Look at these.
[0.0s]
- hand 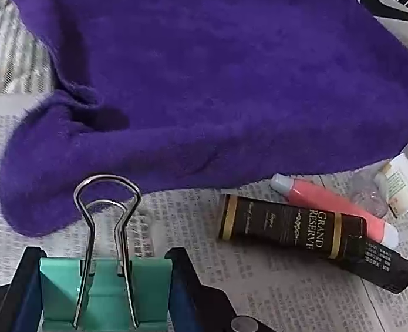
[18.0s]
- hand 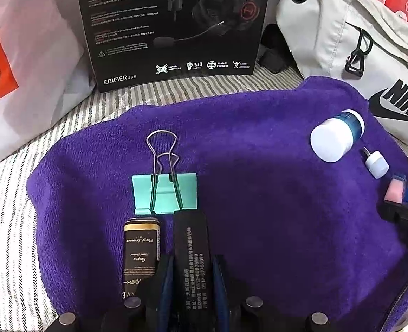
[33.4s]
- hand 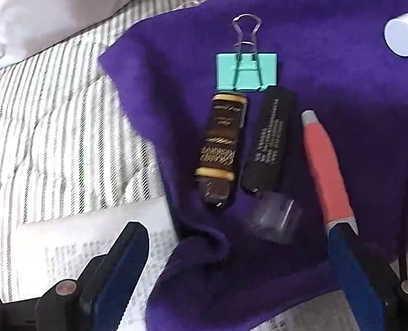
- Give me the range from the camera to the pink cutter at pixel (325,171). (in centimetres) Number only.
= 16.2
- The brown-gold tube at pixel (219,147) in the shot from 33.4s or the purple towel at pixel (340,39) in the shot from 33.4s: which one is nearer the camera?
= brown-gold tube
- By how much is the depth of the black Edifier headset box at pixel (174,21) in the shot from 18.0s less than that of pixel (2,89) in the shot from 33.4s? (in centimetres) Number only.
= 4.7
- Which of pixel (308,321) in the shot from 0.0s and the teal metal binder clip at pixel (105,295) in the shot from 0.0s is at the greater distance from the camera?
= pixel (308,321) in the shot from 0.0s
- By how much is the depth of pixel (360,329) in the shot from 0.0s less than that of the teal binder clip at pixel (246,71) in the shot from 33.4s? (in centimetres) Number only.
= 4.0
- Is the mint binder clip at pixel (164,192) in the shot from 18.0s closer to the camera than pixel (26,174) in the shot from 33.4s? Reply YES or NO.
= YES
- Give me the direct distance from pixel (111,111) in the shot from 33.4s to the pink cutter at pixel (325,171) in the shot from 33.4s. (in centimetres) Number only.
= 15.8
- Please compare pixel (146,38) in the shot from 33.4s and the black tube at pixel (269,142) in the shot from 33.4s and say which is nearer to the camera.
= black tube at pixel (269,142) in the shot from 33.4s
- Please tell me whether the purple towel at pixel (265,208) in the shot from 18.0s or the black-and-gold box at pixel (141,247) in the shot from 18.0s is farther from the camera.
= purple towel
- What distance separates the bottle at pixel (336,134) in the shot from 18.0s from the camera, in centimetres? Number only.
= 16.2
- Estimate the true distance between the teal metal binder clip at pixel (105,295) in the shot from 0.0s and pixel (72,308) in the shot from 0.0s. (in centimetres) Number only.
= 1.1
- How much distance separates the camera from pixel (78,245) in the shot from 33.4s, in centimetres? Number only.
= 16.9
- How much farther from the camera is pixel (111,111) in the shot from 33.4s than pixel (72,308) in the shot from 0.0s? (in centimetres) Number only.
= 11.9
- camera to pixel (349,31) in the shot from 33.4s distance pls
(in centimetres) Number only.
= 23.2
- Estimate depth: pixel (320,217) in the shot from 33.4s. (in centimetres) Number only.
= 16.2
